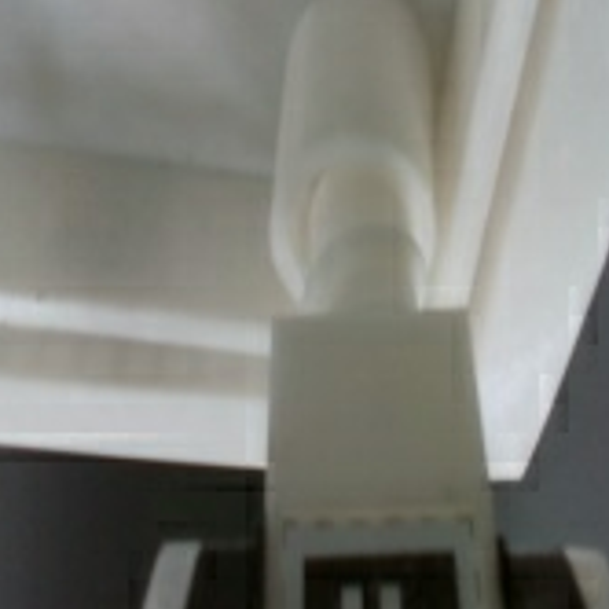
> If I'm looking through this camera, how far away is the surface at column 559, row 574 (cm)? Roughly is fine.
7 centimetres
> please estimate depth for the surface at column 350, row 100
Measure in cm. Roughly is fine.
10 centimetres
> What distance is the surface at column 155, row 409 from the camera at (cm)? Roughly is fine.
15 centimetres
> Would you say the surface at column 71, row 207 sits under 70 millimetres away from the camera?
nope
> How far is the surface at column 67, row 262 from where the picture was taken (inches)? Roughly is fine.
5 inches
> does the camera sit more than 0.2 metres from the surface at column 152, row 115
nope
